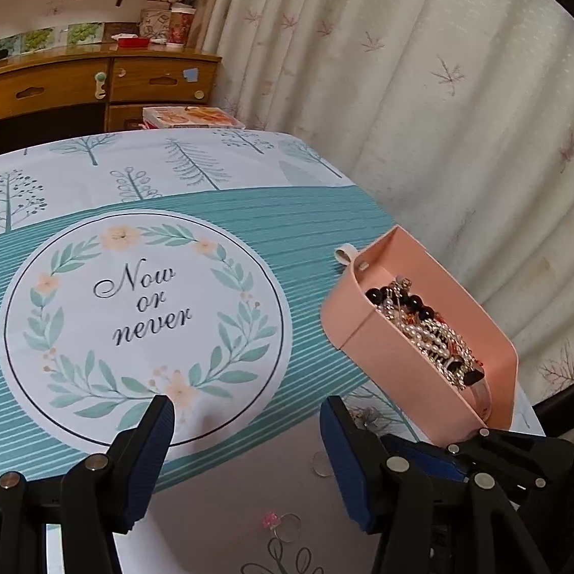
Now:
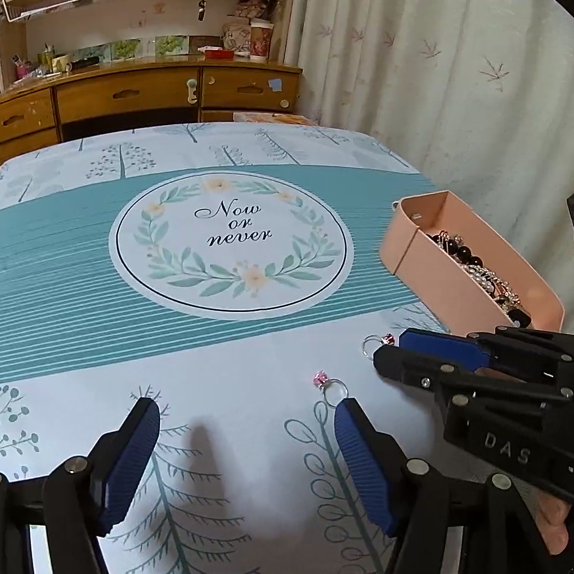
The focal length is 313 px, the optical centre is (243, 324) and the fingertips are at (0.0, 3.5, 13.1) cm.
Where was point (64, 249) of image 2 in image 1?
out of view
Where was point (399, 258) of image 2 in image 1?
[348, 335]
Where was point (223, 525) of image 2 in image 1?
out of view
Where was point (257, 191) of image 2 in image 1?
[169, 241]
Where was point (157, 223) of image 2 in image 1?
[50, 311]
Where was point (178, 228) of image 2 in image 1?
[76, 318]
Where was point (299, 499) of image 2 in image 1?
out of view
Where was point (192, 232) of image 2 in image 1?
[93, 323]
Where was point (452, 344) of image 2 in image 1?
[427, 460]
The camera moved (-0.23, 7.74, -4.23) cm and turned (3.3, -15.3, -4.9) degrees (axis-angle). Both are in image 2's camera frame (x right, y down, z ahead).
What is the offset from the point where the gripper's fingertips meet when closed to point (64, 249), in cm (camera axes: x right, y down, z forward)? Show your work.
In image 1: out of view, so can't triangulate
Depth by eye ≈ 21.7 cm
Right of the camera ≈ -14.5 cm
Down from the camera ≈ -6.1 cm
Offset = (right, down, depth) - fingertips = (-14.5, -6.1, 21.7) - (0.0, 3.5, 13.1) = (-14.5, -9.6, 8.6) cm
Would closing now pinch that exact spot? no
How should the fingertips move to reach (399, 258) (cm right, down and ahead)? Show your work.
In image 1: (348, 335)
Lens distortion: too large to triangulate
Depth by eye ≈ 21.6 cm
Right of the camera ≈ 12.0 cm
Down from the camera ≈ -5.1 cm
Offset = (right, down, depth) - fingertips = (12.0, -5.1, 21.6) - (0.0, 3.5, 13.1) = (12.0, -8.6, 8.5) cm
Would closing now pinch that exact spot? no
